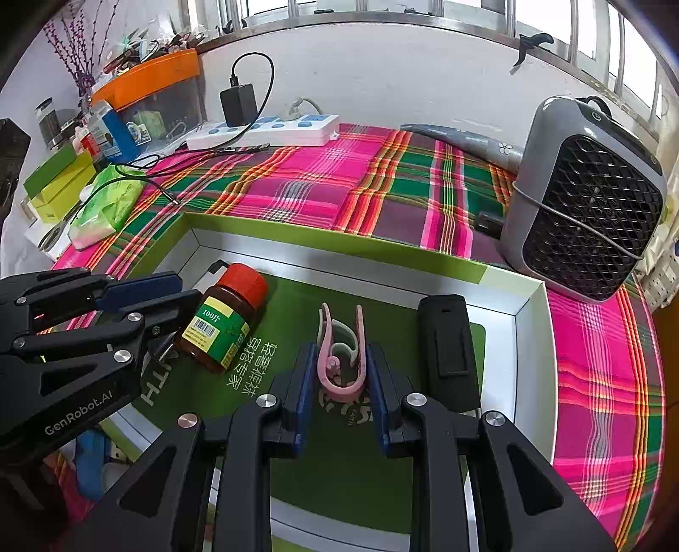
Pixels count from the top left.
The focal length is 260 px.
Prompt: Could you work out the distance between the grey fan heater at (552,221) and the pink clip at (329,364)? (Unit: m) Leave out the unit.
Response: 0.149

Prompt: How long is the red cap, measured along its longest visible side? (Unit: m) Leave out the unit.
Response: 0.026

